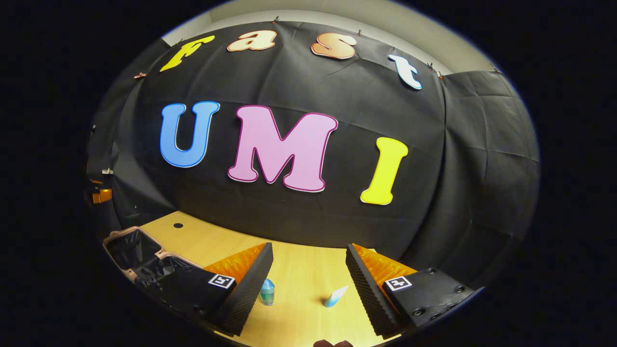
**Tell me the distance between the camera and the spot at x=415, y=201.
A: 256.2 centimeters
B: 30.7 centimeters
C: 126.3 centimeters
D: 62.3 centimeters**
D: 62.3 centimeters

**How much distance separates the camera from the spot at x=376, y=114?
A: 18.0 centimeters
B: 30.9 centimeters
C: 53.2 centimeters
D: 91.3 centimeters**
C: 53.2 centimeters

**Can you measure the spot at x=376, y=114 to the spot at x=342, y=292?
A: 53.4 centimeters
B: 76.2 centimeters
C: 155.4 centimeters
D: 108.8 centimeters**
B: 76.2 centimeters

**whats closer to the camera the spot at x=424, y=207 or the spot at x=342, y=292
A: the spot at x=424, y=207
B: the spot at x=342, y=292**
B: the spot at x=342, y=292

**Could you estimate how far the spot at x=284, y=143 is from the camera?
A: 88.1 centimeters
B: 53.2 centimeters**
B: 53.2 centimeters

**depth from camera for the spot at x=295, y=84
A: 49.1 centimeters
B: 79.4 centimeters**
A: 49.1 centimeters

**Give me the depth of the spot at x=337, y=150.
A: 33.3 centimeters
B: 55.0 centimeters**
B: 55.0 centimeters

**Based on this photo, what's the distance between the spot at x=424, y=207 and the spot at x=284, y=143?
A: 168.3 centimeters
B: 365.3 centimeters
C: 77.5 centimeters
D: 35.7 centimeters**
C: 77.5 centimeters

